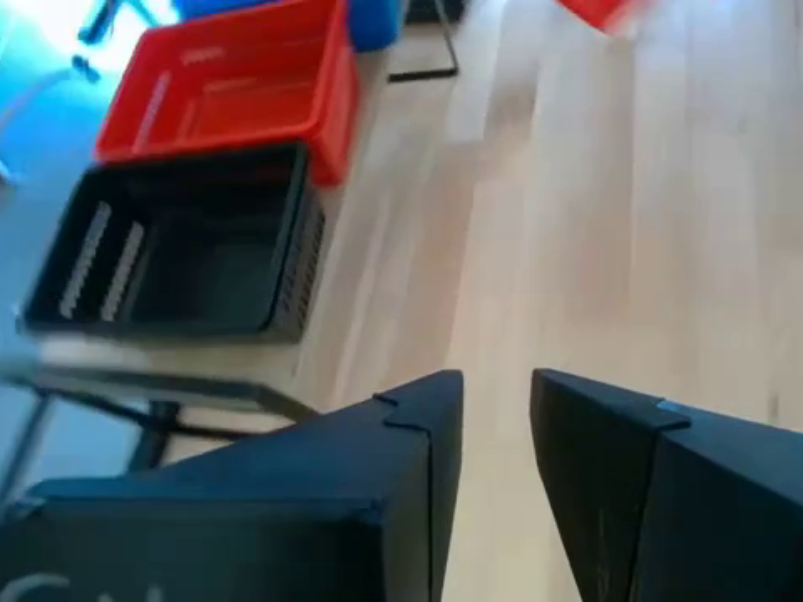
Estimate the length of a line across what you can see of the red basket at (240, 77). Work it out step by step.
Physical span ≈ 16.0 cm
Edges: (125, 70), (357, 95)
Span in the image = √((357 − 125)² + (95 − 70)²) = 233 px
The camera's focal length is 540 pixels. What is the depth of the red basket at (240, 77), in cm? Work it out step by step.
Depth = focal length × physical span / span in the image = 540 × 16.0 / 233 = 37.1 cm
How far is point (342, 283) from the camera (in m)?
0.518
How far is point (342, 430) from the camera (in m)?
0.065
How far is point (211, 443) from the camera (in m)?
0.475
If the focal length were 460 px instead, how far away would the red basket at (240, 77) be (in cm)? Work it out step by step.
Depth = focal length × physical span / span in the image = 460 × 16.0 / 233 = 31.6 cm
